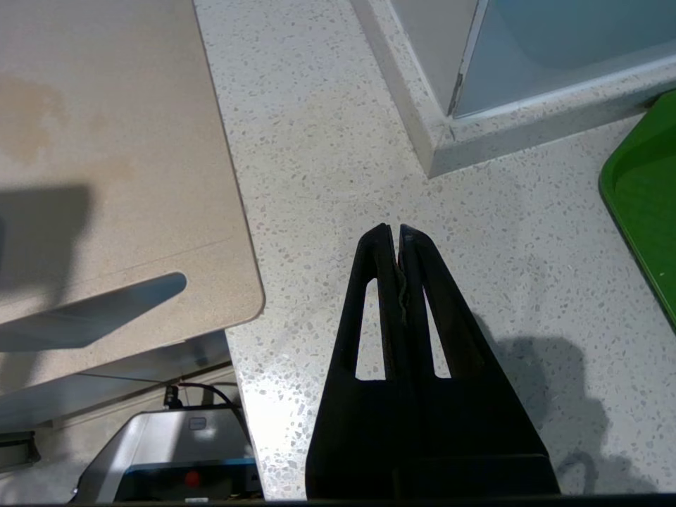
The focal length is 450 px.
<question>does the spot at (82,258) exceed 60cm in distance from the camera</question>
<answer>no</answer>
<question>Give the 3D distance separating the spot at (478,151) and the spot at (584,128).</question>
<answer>approximately 9.6cm</answer>
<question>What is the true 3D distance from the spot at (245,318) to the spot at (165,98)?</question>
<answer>approximately 21.0cm</answer>
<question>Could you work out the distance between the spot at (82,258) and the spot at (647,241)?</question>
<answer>approximately 40.9cm</answer>
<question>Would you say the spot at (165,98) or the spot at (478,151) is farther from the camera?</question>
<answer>the spot at (165,98)</answer>
